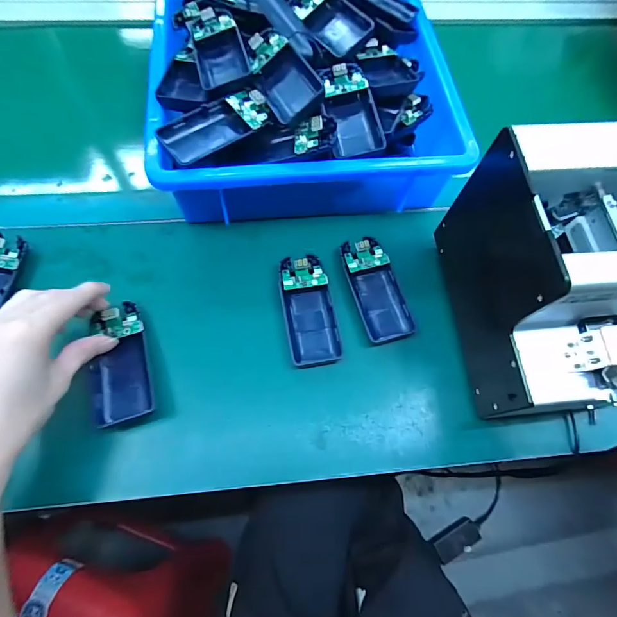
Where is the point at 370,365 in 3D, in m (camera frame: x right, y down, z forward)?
(0.054, 0.050, 0.338)

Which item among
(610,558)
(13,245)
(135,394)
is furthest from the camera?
(610,558)

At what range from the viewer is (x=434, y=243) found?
38.4cm

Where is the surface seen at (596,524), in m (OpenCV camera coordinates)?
(0.693, 0.520, 0.936)

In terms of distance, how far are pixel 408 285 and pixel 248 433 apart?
19.4 cm

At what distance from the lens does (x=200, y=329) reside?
35.3 centimetres

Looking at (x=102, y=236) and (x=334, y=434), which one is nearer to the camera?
(x=334, y=434)

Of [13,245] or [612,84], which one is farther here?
[612,84]

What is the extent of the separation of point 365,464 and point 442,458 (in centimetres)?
6.8

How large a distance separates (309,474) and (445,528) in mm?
845

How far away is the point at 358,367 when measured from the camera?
0.338 metres

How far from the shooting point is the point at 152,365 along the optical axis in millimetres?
331

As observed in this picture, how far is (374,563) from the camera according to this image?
15.78 inches

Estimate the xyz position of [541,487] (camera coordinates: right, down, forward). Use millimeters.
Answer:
(592, 455, 987)

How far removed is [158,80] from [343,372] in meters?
0.314

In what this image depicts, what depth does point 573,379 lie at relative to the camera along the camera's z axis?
10.73 inches

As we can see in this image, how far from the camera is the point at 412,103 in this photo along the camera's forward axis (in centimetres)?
37.9

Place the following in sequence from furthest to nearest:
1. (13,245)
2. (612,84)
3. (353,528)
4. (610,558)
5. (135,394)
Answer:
(610,558) → (612,84) → (353,528) → (13,245) → (135,394)

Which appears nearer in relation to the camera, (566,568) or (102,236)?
(102,236)

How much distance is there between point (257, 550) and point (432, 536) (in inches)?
29.38

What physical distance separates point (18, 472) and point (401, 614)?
0.351m

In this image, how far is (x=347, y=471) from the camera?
1.020 feet

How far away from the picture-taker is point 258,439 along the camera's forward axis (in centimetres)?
31.7
